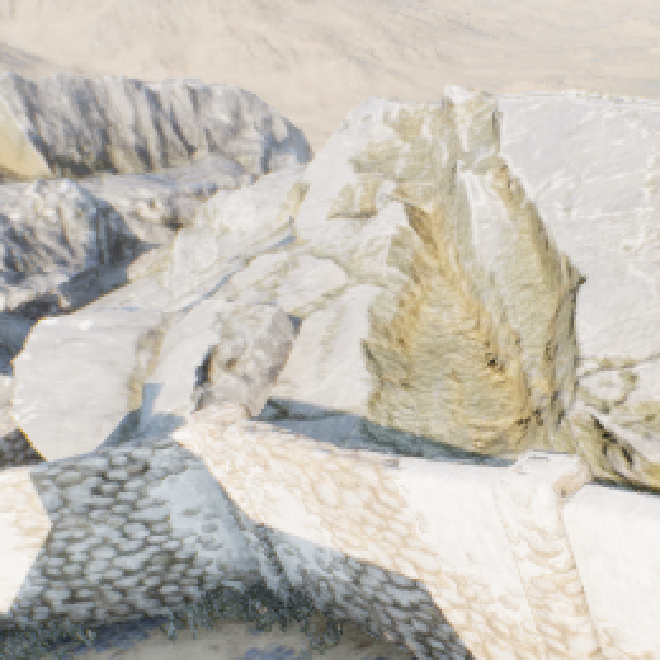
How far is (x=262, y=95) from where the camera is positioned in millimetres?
69899

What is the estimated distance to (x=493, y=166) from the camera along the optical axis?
50.3ft

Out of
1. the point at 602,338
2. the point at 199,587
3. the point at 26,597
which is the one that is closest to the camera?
the point at 602,338

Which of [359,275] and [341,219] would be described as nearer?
[359,275]

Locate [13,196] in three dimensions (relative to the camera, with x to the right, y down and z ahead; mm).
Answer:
(-9276, -3814, 28784)

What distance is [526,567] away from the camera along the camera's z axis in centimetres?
706

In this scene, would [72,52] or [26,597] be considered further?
[72,52]

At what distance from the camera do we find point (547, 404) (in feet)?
34.6

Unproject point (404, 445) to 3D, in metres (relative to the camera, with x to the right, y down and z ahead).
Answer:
(1.09, 1.66, 11.49)

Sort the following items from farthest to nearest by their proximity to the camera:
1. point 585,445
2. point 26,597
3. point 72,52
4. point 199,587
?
point 72,52, point 26,597, point 199,587, point 585,445

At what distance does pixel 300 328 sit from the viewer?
1580 cm

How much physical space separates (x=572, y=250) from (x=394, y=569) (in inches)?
212

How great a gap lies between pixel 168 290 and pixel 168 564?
414 inches

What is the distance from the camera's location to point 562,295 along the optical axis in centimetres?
1182

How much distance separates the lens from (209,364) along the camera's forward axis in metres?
14.3

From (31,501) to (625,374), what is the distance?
9657 millimetres

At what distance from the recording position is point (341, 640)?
1121 cm

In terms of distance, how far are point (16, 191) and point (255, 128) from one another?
1450 cm

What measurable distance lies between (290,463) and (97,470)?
4083 mm

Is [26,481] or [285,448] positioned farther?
[26,481]

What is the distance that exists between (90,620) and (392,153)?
12.6m

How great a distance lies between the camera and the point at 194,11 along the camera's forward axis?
7963 cm

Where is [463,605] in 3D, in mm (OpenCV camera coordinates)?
(1471, 3068, 8645)
